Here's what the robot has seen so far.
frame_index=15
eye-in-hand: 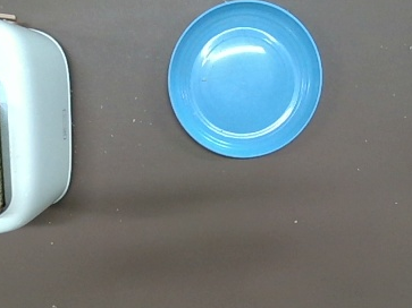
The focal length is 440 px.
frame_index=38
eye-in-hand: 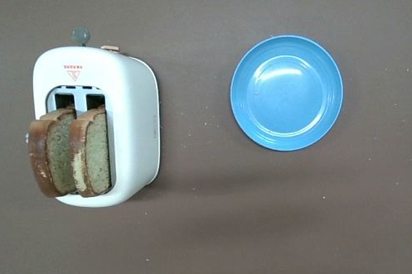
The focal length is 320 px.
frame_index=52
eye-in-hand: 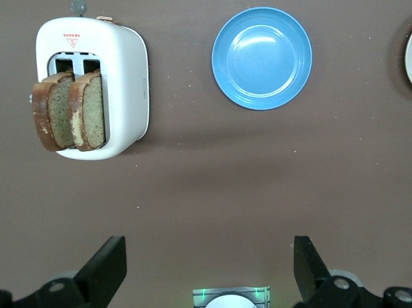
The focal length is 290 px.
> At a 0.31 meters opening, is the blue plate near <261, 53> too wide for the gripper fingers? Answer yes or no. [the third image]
No
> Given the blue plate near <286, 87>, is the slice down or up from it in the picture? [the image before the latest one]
down
